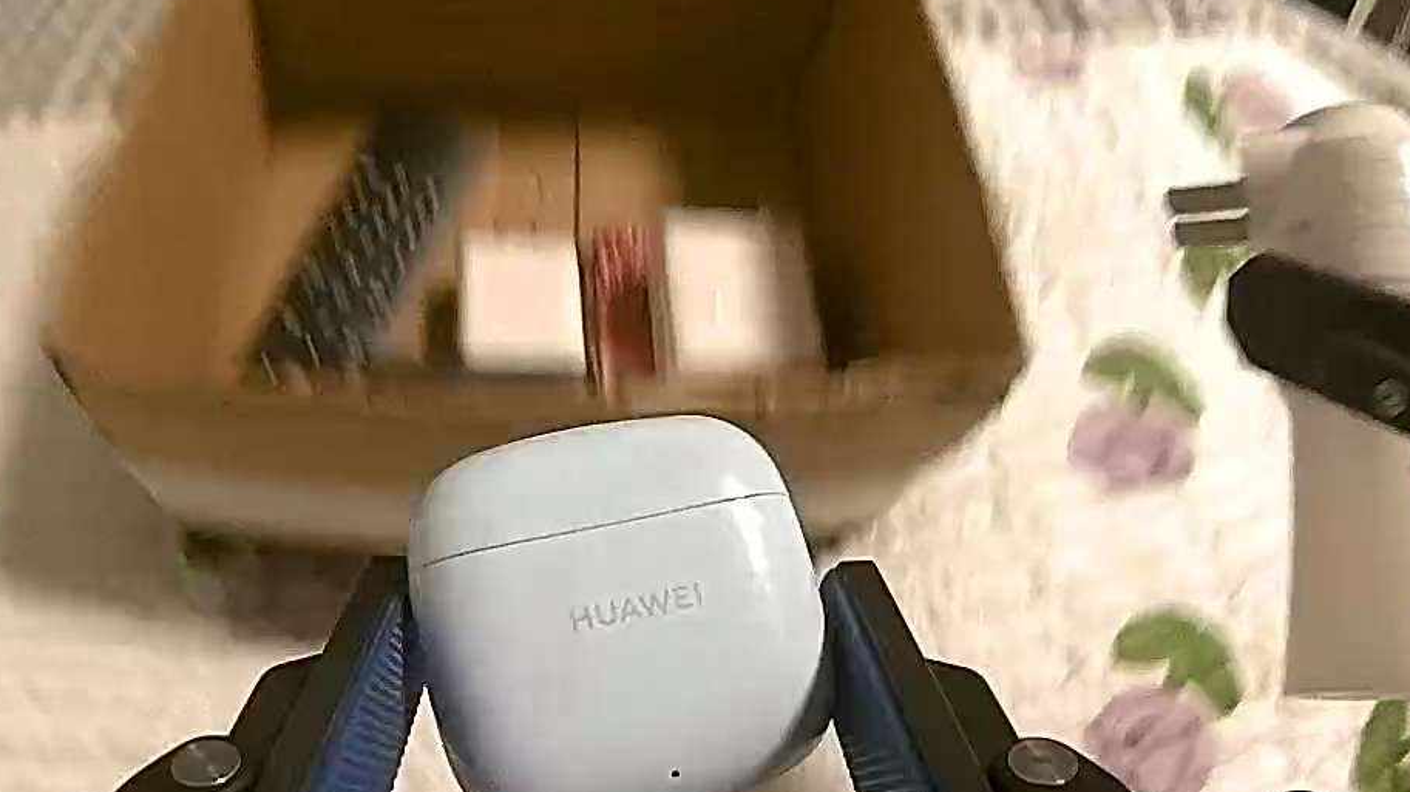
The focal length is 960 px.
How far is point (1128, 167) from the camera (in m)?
0.37
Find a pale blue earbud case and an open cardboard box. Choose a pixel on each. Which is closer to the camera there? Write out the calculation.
Pale blue earbud case: at (620, 629), depth ≈ 9.3 cm
Open cardboard box: at (499, 11), depth ≈ 32.5 cm
Comparison: 9.3 < 32.5
Answer: pale blue earbud case
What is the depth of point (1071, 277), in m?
0.34
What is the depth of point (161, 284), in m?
0.24
